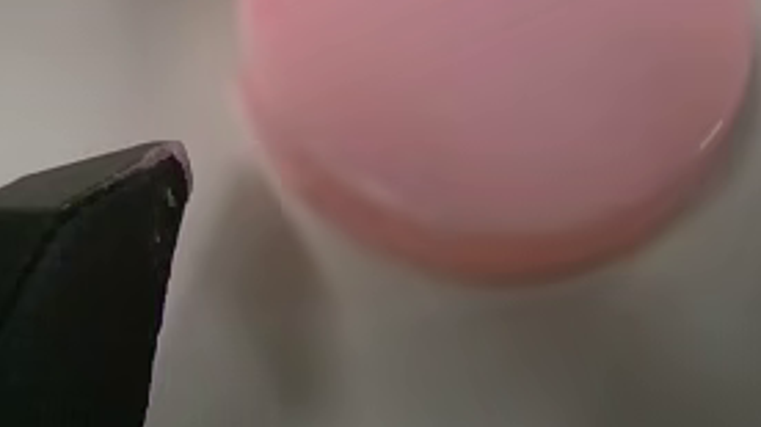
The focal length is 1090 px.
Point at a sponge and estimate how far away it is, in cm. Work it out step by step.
Pixel: (492, 45)
Edge pixels: (238, 48), (754, 48)
Span in the image = 754 - 238 = 516 px
True span ≈ 5.3 cm
Depth = focal length × true span / span in the image = 1090 × 5.3 / 516 = 11.2 cm
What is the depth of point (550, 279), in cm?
10.8
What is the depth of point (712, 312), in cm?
10.6
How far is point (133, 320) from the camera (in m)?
0.088
